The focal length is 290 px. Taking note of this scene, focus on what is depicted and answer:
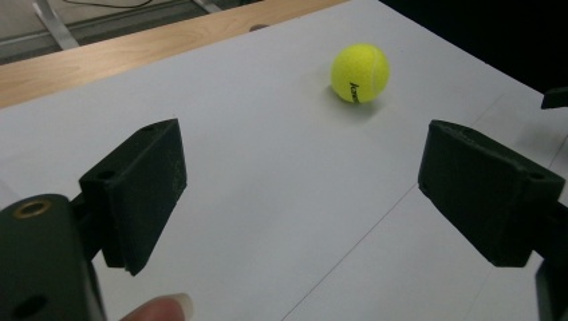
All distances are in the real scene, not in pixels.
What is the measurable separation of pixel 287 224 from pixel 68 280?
0.200m

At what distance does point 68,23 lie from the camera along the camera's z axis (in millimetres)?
1472

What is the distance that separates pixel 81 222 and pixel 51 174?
0.224m

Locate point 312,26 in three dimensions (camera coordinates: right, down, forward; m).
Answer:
(0.045, -0.212, 0.456)

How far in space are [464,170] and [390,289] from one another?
174mm

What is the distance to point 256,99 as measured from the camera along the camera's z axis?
329mm

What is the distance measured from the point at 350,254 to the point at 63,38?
1657 mm

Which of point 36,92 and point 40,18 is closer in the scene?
point 36,92

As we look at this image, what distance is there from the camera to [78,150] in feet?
0.833

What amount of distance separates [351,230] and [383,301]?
5.8cm

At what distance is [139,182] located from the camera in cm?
7.4

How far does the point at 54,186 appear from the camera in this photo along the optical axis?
230mm

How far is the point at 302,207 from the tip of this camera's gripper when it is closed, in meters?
0.153

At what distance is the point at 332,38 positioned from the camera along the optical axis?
44.3 centimetres

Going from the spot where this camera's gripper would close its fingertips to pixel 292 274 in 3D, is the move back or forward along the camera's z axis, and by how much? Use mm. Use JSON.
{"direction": "forward", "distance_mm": 109}

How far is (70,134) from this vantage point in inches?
10.35

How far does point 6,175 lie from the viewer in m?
0.229

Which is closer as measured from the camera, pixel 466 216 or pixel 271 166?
pixel 466 216

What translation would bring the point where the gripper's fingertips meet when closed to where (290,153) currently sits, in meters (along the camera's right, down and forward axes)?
(0.001, -0.003, 0.181)

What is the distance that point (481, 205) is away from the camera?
76mm

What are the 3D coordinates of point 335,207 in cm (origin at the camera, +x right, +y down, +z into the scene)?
(4.6, 4.2, 25.9)

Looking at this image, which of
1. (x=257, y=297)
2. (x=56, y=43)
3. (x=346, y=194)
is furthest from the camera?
(x=56, y=43)

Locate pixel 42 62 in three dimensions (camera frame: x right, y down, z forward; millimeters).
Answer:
(-286, -117, 341)

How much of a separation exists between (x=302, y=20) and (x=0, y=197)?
1.399ft

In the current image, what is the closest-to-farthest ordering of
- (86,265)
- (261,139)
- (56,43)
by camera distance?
(86,265) → (261,139) → (56,43)

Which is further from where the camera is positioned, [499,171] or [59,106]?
[59,106]

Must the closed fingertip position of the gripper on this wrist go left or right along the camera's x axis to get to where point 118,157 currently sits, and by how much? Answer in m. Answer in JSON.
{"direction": "left", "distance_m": 0.047}
